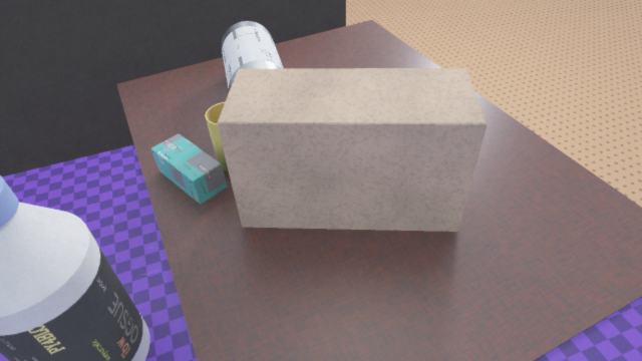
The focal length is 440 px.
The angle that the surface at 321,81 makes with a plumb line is 90 degrees.
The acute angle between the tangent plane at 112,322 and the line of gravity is 0 degrees.
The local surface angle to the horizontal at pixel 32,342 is 90 degrees.
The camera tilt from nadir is 47 degrees.
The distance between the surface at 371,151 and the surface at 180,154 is 7.3 in.
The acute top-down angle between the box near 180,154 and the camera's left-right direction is 43 degrees.
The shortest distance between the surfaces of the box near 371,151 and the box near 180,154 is 0.9 in.
